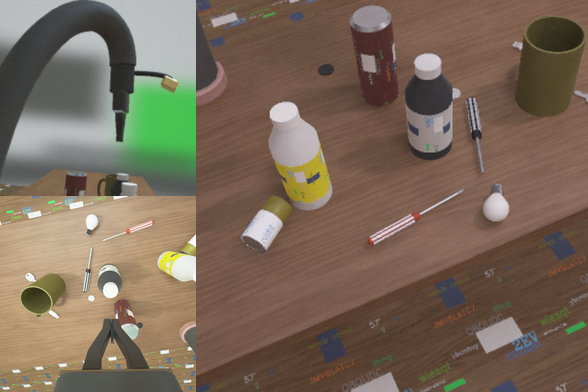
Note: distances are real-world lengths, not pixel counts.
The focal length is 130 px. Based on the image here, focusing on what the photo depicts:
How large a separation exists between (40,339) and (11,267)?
0.281 meters

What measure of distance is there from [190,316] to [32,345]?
60.6cm

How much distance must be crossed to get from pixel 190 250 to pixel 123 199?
0.206 m

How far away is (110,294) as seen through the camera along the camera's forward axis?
0.252m

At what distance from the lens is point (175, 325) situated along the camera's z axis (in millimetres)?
438

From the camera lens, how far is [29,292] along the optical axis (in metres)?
0.335

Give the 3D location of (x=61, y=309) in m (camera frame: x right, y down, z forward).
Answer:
(-0.124, 0.052, 0.435)

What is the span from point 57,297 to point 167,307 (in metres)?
0.354

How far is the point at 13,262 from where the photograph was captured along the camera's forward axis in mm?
378

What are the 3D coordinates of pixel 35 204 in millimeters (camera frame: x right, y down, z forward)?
(-493, -707, 1025)

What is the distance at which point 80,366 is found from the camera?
180.2 cm

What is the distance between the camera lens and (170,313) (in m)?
0.418

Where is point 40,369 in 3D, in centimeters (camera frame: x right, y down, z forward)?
(-81.5, 109.2, 186.2)

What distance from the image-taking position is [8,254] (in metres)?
0.369

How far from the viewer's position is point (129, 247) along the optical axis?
34.0cm

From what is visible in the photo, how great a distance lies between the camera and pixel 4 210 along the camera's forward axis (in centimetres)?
105.7

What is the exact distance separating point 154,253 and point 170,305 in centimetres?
18.8
